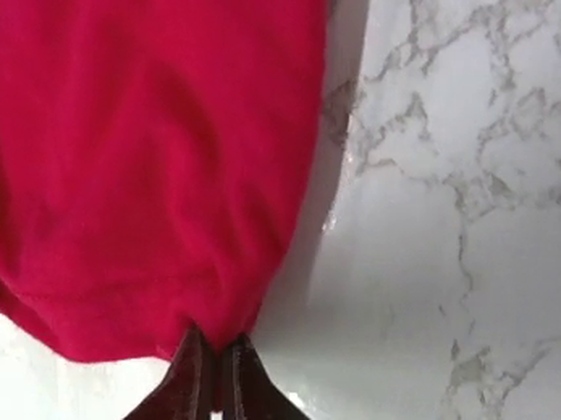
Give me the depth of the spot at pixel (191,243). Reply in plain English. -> 5.5 inches from the camera.
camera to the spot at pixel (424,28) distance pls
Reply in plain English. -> The depth is 4.5 inches.
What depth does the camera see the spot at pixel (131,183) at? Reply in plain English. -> I'd estimate 5.7 inches.
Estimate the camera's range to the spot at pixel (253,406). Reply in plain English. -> Roughly 3.7 inches.
